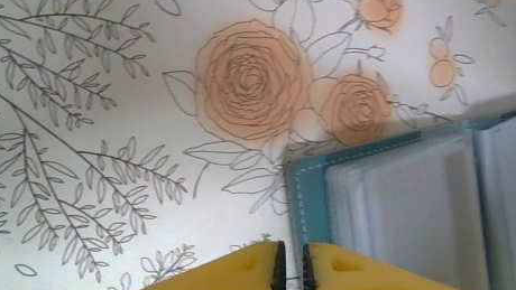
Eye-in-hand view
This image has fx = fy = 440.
1. How should the TCP move, along its own three axes, to reach the pale orange rose? Round it.
It needs 0.01 m left, 0.02 m up and 0.06 m forward.
2. What is the fingertip distance to the teal-blue folding card holder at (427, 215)? Round it.
It's 0.08 m.
